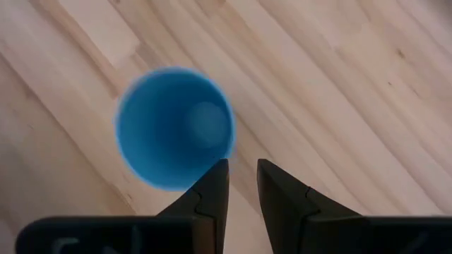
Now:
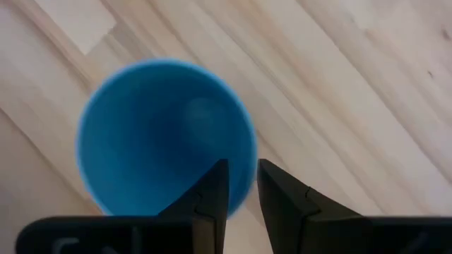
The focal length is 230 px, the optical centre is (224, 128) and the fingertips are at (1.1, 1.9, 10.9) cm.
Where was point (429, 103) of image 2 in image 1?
[391, 109]
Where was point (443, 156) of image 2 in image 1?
[406, 154]
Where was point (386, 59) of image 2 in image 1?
[354, 72]
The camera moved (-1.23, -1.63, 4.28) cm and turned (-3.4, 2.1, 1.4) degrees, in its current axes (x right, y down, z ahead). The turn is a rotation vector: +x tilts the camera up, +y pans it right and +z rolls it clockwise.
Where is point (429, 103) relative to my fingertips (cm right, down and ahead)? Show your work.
Match in image 1: (391, 109)
Lens distortion: small
Corrected for the turn = (391, 109) rotated by (3.4, -2.1, -1.4) degrees = (379, 92)
Parallax in x = 379 - 429 = -50 px
Pixels from centre = 379 - 224 = 155 px
Depth = (focal length * move right - pixels from centre * move ahead) / parallax = (230 * (-1.23) - 155 * 4.28) / (-50) = (-282.9 - 663.4) / (-50) = -946.3 / (-50) = 18.9 cm
Right of the camera ~ 17.1 cm
Down from the camera ~ -2.1 cm
From the fingertips = (right, down, depth) - fingertips = (17.1, -2.1, 18.9) - (1.1, 1.9, 10.9) = (16.0, -4.0, 8.0) cm
If I closed now, would that point be between the fingertips? no
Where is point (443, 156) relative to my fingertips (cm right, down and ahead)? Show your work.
Match in image 1: (406, 154)
Lens distortion: small
Corrected for the turn = (406, 154) rotated by (3.4, -2.1, -1.4) degrees = (392, 136)
Parallax in x = 392 - 443 = -51 px
Pixels from centre = 392 - 224 = 168 px
Depth = (focal length * move right - pixels from centre * move ahead) / parallax = (230 * (-1.23) - 168 * 4.28) / (-51) = (-282.9 - 719.04) / (-51) = -1001.94 / (-51) = 19.6 cm
Right of the camera ~ 19.0 cm
Down from the camera ~ 2.4 cm
From the fingertips = (right, down, depth) - fingertips = (19.0, 2.4, 19.6) - (1.1, 1.9, 10.9) = (17.9, 0.5, 8.7) cm
If I closed now, would that point be between the fingertips? no
